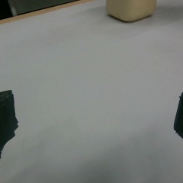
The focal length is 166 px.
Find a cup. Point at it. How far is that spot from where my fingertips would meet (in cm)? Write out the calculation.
Where the fingertips would meet: at (93, 102), depth ≈ 11.4 cm
Cup: at (131, 10), depth ≈ 31.3 cm
Ahead = object depth - fingertip depth = 31.3 - 11.4 = 19.9 cm
Right of the fingertips ≈ 9.0 cm
Down from the fingertips ≈ -16.2 cm
Straight-line distance = sqrt(ahead^2 + right^2 + down^2) = sqrt(19.9^2 + 9.0^2 + (-16.2)^2) = 27.2 cm
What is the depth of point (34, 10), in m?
1.648
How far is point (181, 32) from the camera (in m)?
0.289
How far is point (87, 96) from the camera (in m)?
0.194
